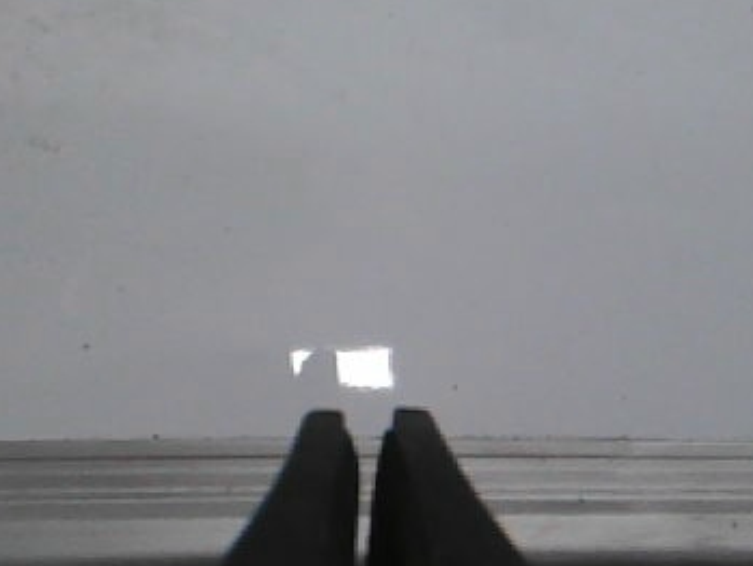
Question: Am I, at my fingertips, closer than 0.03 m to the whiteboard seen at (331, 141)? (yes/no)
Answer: no

